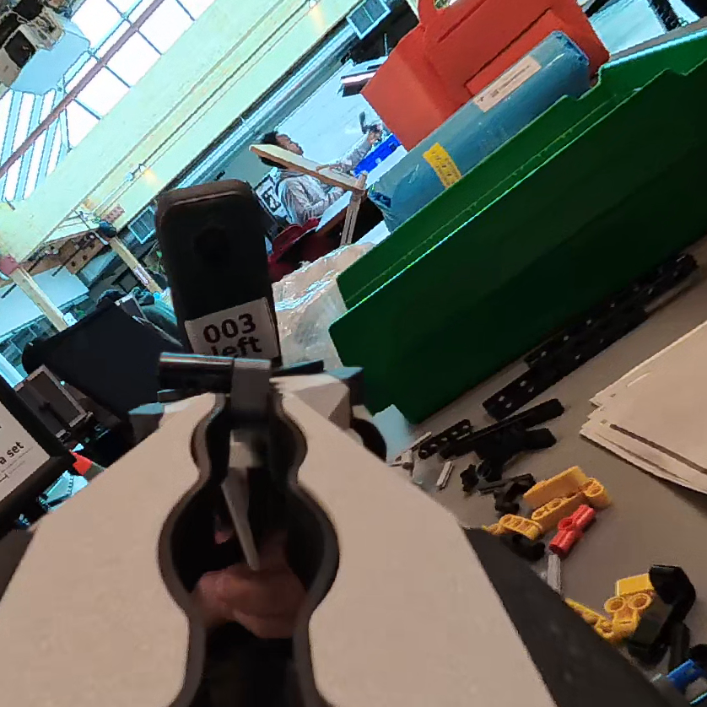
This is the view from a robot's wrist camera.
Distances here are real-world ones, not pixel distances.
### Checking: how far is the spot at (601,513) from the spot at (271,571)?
Roughly 145 mm.

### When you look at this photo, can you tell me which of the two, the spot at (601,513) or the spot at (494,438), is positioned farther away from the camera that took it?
The spot at (494,438).

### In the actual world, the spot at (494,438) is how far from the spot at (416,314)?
Roughly 117 mm.

